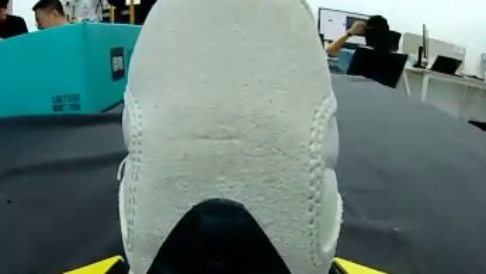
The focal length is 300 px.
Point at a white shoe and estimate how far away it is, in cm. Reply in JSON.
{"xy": [229, 99], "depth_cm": 6.5}
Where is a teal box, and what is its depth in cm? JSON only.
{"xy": [68, 68], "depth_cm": 36.5}
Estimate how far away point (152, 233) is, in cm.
6.9
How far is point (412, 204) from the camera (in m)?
0.189
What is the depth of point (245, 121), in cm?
6.5
